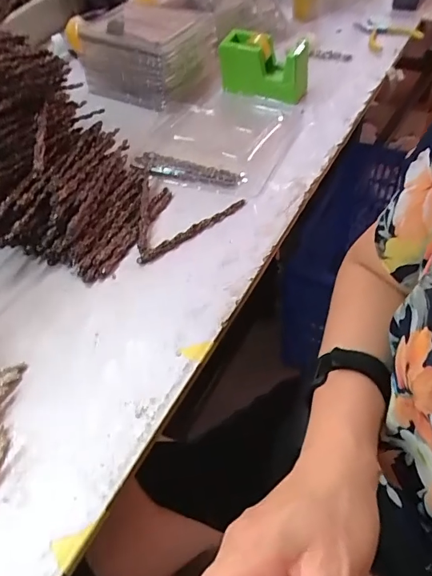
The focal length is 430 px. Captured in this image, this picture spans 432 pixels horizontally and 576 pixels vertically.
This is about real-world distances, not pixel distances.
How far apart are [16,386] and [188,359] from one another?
0.165 metres

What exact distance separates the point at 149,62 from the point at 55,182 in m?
0.297

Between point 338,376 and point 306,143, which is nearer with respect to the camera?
point 338,376

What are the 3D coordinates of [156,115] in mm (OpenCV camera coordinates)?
(-97, -285, 716)

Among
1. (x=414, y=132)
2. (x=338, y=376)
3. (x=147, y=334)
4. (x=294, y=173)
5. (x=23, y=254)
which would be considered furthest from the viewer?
(x=414, y=132)

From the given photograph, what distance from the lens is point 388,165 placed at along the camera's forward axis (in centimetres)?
116.9

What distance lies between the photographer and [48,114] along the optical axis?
1.722 ft

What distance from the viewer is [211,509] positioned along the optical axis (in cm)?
45.1

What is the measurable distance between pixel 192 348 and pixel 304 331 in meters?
0.752

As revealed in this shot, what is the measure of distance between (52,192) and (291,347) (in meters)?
0.804

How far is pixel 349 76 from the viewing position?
750mm

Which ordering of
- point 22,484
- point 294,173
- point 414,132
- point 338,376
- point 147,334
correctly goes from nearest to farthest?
1. point 338,376
2. point 22,484
3. point 147,334
4. point 294,173
5. point 414,132

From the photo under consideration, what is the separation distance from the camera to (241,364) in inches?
44.64

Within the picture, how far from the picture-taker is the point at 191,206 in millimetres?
562

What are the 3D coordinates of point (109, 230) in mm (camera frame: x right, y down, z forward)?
(-128, -70, 522)

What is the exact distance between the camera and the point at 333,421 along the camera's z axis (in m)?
0.293

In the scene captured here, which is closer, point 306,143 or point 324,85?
point 306,143

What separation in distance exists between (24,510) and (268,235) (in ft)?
1.189

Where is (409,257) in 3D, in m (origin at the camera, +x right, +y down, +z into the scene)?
(0.155, -0.024, 0.347)

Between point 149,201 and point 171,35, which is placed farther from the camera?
point 171,35

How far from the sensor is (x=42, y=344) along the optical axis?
0.447m

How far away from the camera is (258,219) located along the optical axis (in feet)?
1.743

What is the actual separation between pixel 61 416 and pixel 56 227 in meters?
0.209
